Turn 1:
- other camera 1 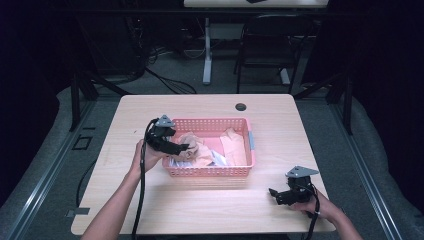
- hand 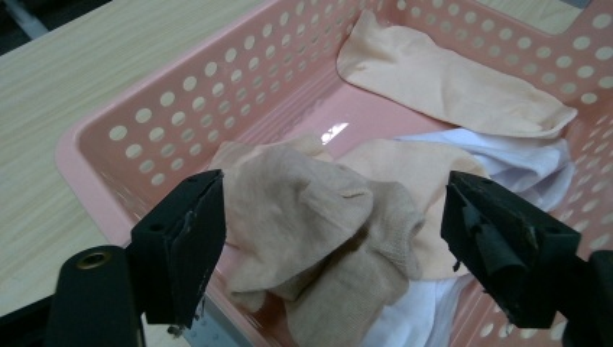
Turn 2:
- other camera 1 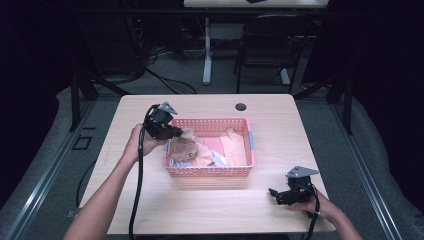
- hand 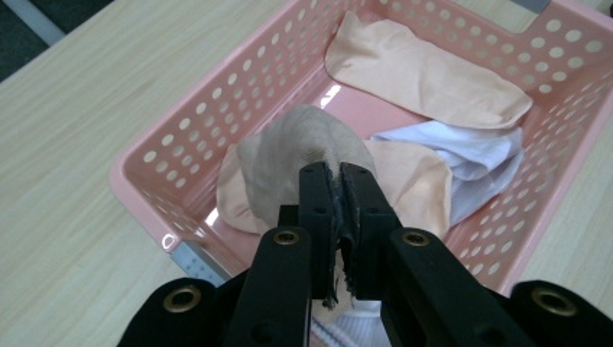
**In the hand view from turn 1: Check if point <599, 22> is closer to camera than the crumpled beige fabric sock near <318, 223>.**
No

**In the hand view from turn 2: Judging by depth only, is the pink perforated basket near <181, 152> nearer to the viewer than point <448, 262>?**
No

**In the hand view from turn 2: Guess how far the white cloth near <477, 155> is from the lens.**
Somewhere near 222 mm.

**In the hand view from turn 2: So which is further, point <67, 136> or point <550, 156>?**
Point <67, 136> lies farther out.

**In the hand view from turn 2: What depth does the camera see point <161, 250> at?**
245 mm, roughly.

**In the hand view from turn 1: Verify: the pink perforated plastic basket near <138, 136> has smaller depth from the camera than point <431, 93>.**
Yes

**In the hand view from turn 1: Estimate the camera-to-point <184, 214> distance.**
Roughly 75 mm.

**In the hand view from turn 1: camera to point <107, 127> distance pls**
Depth: 150 mm.

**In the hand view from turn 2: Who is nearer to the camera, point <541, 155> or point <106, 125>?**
point <541, 155>

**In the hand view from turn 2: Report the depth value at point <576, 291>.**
Depth: 232 mm.

